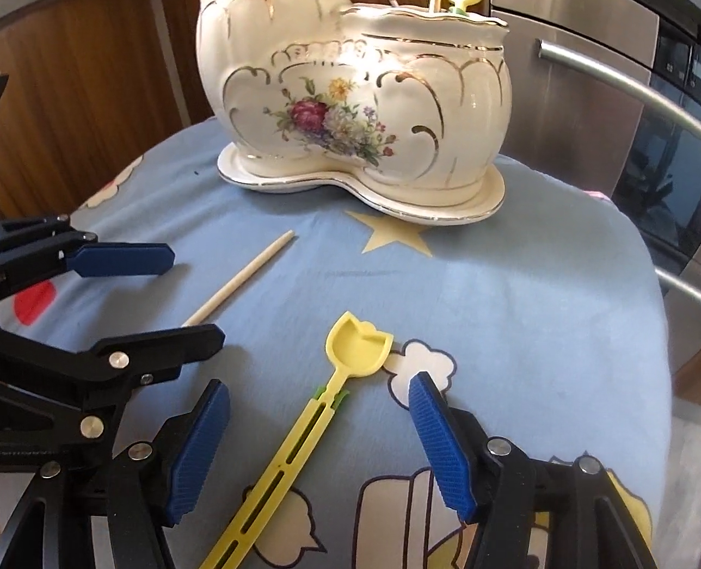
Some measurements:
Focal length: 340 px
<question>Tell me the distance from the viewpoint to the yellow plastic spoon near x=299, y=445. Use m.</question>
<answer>0.105 m</answer>
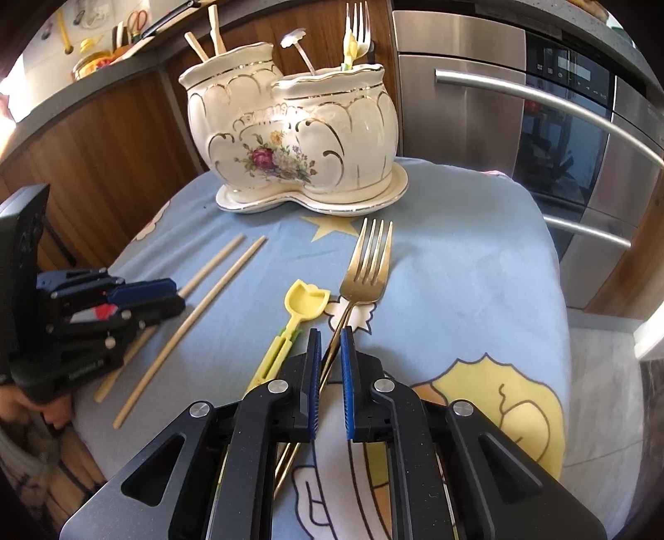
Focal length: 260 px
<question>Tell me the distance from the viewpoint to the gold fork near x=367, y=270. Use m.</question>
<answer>0.164 m</answer>
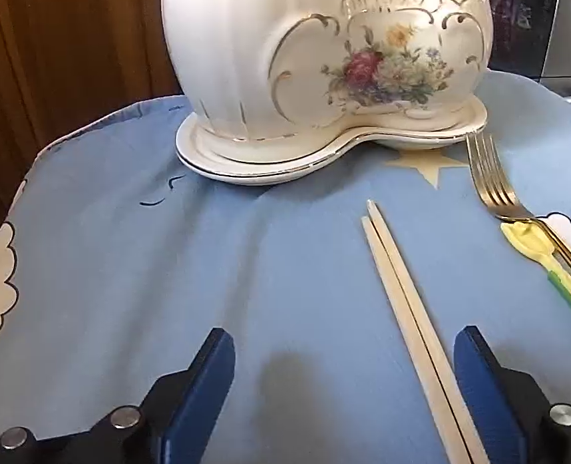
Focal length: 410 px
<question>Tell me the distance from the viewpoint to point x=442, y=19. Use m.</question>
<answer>0.161 m</answer>
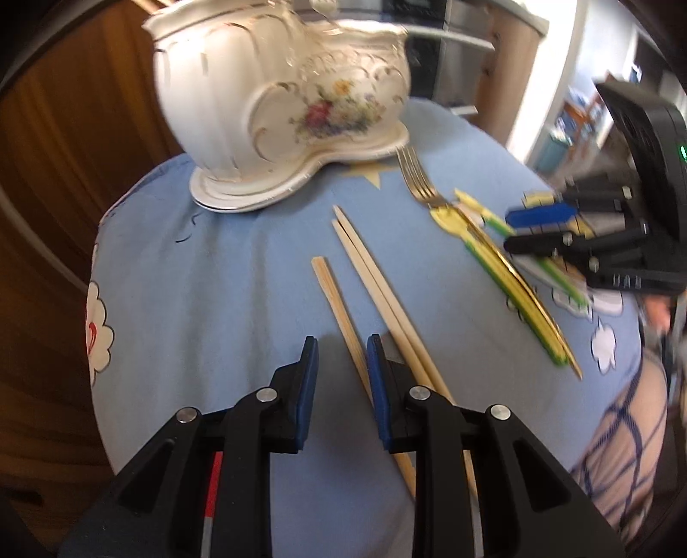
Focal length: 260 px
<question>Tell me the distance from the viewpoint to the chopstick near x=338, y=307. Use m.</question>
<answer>0.139 m</answer>
